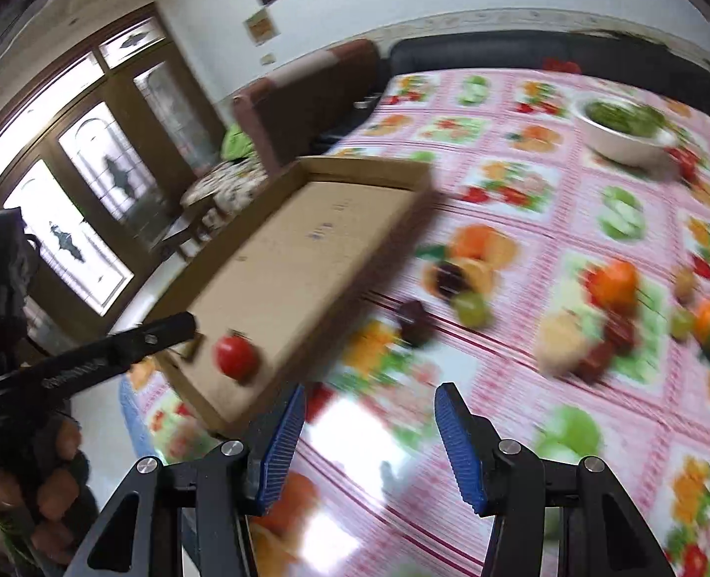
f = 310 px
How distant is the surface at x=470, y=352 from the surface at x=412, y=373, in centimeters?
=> 4 centimeters
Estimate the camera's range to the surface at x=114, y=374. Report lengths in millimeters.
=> 99 millimeters
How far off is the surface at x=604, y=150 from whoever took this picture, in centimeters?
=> 24 centimeters
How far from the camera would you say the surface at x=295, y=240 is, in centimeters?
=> 33 centimeters
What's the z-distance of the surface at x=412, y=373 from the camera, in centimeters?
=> 19 centimeters
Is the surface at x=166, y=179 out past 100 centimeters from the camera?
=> Yes
